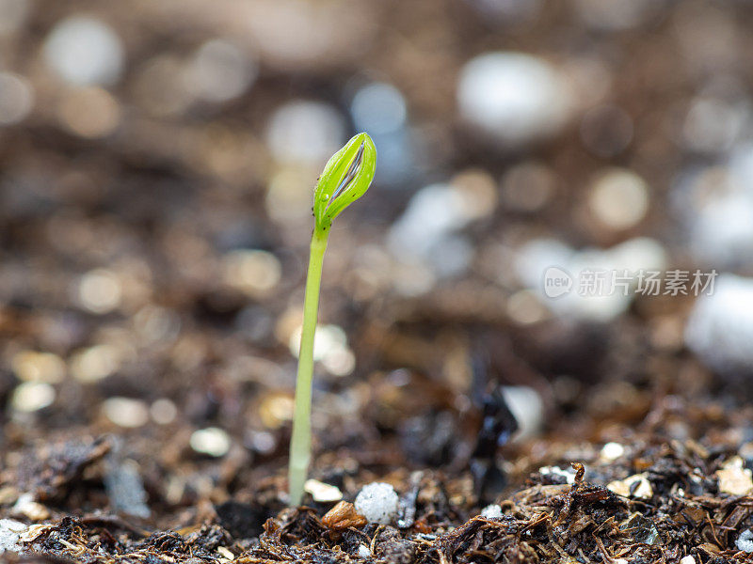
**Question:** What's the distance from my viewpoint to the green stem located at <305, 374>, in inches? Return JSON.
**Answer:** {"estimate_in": 2.8}

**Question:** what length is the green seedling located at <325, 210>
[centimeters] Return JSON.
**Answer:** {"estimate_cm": 2.5}

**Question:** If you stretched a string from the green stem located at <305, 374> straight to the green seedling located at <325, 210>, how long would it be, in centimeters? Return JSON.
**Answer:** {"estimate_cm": 1.2}

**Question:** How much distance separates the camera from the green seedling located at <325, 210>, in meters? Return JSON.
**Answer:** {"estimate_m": 0.069}

